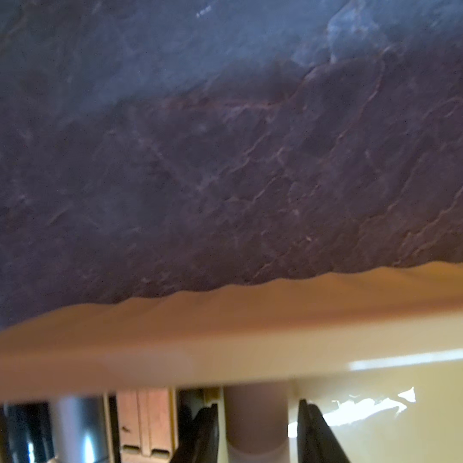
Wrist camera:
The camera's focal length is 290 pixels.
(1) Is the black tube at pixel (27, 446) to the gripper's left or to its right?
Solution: left
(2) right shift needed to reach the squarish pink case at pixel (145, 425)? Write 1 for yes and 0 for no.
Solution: 0
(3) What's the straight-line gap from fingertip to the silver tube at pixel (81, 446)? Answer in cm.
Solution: 5.4
